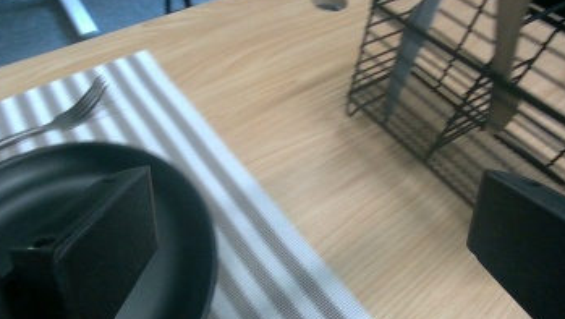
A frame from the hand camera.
proximity winner the fork at pixel column 59, row 119 vs the plate at pixel column 2, row 196 = the plate
depth at the point at column 562, row 292 = 7 cm
nearer item, the point at column 235, row 128 vs the point at column 470, row 277 = the point at column 470, row 277
closest between the point at column 437, row 208 and the point at column 368, row 131 = the point at column 437, row 208
